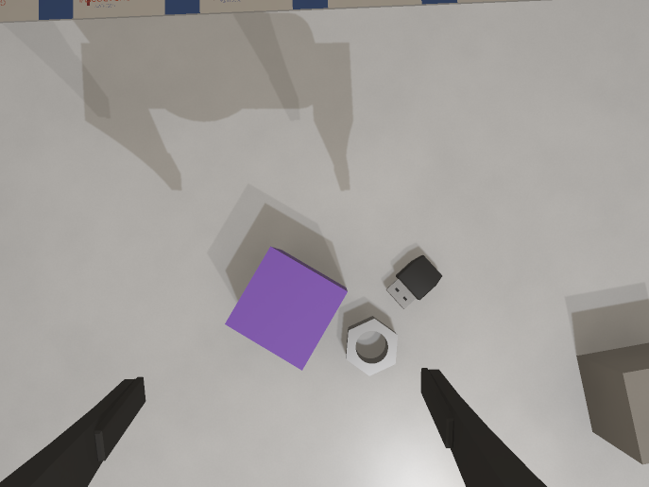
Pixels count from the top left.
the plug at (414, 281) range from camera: 24 cm
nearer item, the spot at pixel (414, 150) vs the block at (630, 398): the block at (630, 398)
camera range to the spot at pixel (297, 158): 26 cm
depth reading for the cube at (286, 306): 21 cm
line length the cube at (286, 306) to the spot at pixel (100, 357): 12 cm
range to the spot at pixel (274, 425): 25 cm
